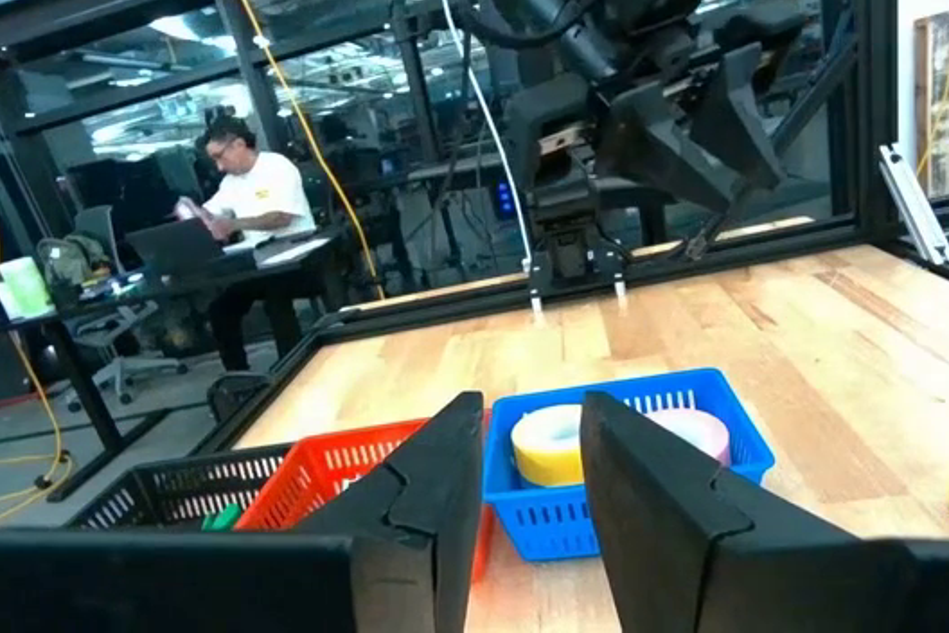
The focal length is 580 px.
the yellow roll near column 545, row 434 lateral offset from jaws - 3.3 cm right
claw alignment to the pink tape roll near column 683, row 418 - 11.3 cm right; 12.1 cm down
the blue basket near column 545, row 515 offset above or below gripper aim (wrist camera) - 15.3 cm down
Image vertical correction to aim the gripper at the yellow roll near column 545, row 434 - down
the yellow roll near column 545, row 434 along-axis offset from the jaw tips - 22.5 cm
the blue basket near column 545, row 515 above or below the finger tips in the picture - below
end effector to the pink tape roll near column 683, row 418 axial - 21.0 cm
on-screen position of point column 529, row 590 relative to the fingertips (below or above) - below
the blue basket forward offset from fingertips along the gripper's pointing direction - 16.1 cm
